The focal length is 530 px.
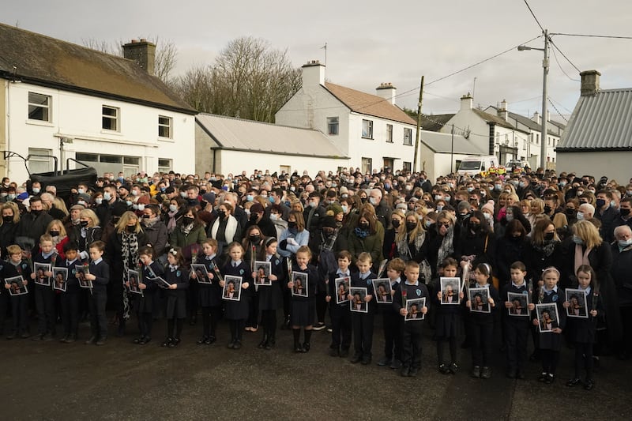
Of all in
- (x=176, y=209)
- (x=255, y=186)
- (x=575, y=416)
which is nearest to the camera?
(x=575, y=416)

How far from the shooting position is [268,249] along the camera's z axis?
7906 mm

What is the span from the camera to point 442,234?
26.1 feet

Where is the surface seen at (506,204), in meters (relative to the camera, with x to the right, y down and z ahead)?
(3.47, -0.10, 9.64)

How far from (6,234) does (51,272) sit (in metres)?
2.10

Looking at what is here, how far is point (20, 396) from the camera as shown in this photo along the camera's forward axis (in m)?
5.91

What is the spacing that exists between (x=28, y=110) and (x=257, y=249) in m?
18.4

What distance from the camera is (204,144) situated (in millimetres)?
30781

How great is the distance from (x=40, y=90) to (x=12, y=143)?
277cm

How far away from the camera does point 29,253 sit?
29.3ft

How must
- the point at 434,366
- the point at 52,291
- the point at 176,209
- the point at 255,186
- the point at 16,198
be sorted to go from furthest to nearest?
the point at 255,186, the point at 16,198, the point at 176,209, the point at 52,291, the point at 434,366

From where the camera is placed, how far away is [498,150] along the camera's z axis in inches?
2327

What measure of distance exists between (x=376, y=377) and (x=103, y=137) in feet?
73.3

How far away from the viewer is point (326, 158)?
37.8m

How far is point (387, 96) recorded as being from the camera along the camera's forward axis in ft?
153

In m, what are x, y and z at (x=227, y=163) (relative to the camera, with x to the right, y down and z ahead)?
(-5.09, -2.74, 30.66)

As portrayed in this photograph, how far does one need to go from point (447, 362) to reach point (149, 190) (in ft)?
33.8

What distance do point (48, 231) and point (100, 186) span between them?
4.77m

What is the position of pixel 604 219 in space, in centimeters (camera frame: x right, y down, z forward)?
(513, 17, 942)

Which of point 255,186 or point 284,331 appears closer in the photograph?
point 284,331

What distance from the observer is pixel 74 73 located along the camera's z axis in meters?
24.9

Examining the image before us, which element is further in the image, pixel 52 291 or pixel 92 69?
pixel 92 69

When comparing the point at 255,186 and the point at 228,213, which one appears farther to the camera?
the point at 255,186
